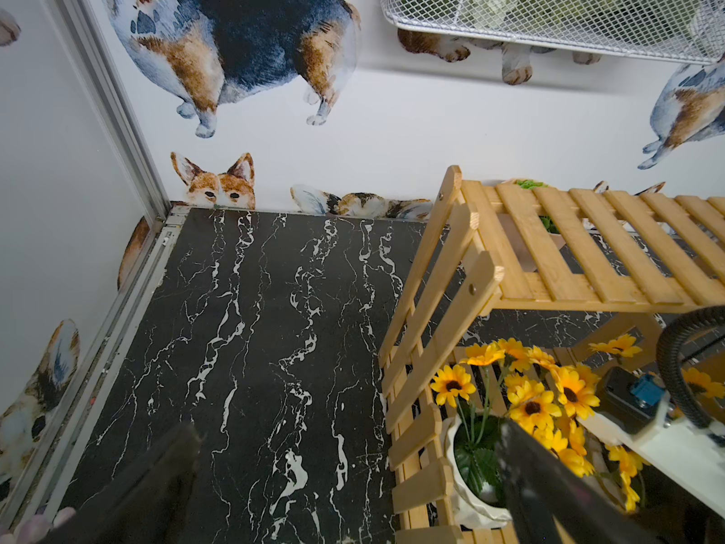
Sideways, where's the wooden bar at pixel (x=553, y=267) compared to the fingertips, in cm? Count left as positive. -12.0
Looking at this frame, how far are the fingertips from the white pot at pixel (x=477, y=514), in cm? 24.1
How far is the wooden bar at pixel (x=553, y=267) in front of your fingers, counting only the gripper's forward direction, in cm? 9.6
